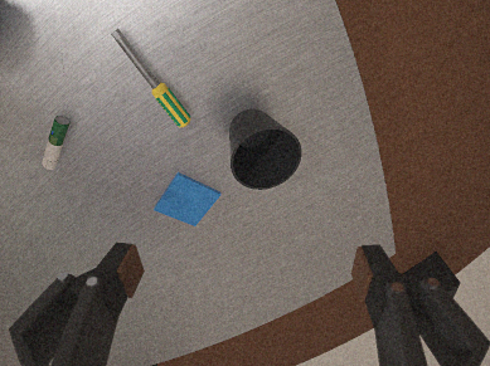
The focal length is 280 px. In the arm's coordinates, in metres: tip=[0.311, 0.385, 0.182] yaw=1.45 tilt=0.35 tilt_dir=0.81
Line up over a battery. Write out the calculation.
Battery: at (56, 142)
Going straight down, the gripper lands at: (197, 81)
Gap right in the picture ≈ -0.185 m
Gap up in the picture ≈ -0.034 m
Picture right, in the arm's axes = (cos(yaw), sin(yaw)) = (cos(1.45), sin(1.45)) = (0.121, 0.993)
Picture up, in the arm's axes = (-sin(yaw), cos(yaw)) = (-0.993, 0.121)
Move = gap right × picture right + gap up × picture up = -0.185 × (0.121, 0.993) + (-0.034) × (-0.993, 0.121) = (0.011, -0.188) m
New position = tip + move = (0.311, 0.385) + (0.011, -0.188) = (0.322, 0.197) m
Distance to move = √(0.011² + (-0.188)²) = 0.188 m
Lined up to begin with (within 0.02 m)? 0.188 ≥ 0.02, so no
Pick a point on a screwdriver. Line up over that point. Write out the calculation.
Screwdriver: at (159, 88)
Going straight down, the gripper lands at: (197, 81)
Gap right in the picture ≈ -0.044 m
Gap up in the picture ≈ 0.004 m
Picture right, in the arm's axes = (cos(yaw), sin(yaw)) = (cos(1.45), sin(1.45)) = (0.121, 0.993)
Picture up, in the arm's axes = (-sin(yaw), cos(yaw)) = (-0.993, 0.121)
Move = gap right × picture right + gap up × picture up = -0.044 × (0.121, 0.993) + 0.004 × (-0.993, 0.121) = (-0.009, -0.043) m
New position = tip + move = (0.311, 0.385) + (-0.009, -0.043) = (0.302, 0.342) m
Distance to move = √((-0.009)² + (-0.043)²) = 0.044 m
Lined up to begin with (within 0.02 m)? 0.044 ≥ 0.02, so no
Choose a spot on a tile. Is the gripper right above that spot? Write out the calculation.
Tile: at (187, 199)
Going straight down, the gripper lands at: (197, 81)
Gap right in the picture ≈ -0.038 m
Gap up in the picture ≈ -0.166 m
Picture right, in the arm's axes = (cos(yaw), sin(yaw)) = (cos(1.45), sin(1.45)) = (0.121, 0.993)
Picture up, in the arm's axes = (-sin(yaw), cos(yaw)) = (-0.993, 0.121)
Move = gap right × picture right + gap up × picture up = -0.038 × (0.121, 0.993) + (-0.166) × (-0.993, 0.121) = (0.160, -0.058) m
New position = tip + move = (0.311, 0.385) + (0.160, -0.058) = (0.471, 0.327) m
Distance to move = √(0.160² + (-0.058)²) = 0.170 m
Lined up (within 0.02 m)? 0.170 ≥ 0.02, so no
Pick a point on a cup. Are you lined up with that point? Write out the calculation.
Cup: at (262, 150)
Going straight down, the gripper lands at: (197, 81)
Gap right in the picture ≈ 0.072 m
Gap up in the picture ≈ -0.098 m
Picture right, in the arm's axes = (cos(yaw), sin(yaw)) = (cos(1.45), sin(1.45)) = (0.121, 0.993)
Picture up, in the arm's axes = (-sin(yaw), cos(yaw)) = (-0.993, 0.121)
Move = gap right × picture right + gap up × picture up = 0.072 × (0.121, 0.993) + (-0.098) × (-0.993, 0.121) = (0.106, 0.060) m
New position = tip + move = (0.311, 0.385) + (0.106, 0.060) = (0.417, 0.445) m
Distance to move = √(0.106² + 0.060²) = 0.122 m
Lined up (within 0.02 m)? 0.122 ≥ 0.02, so no
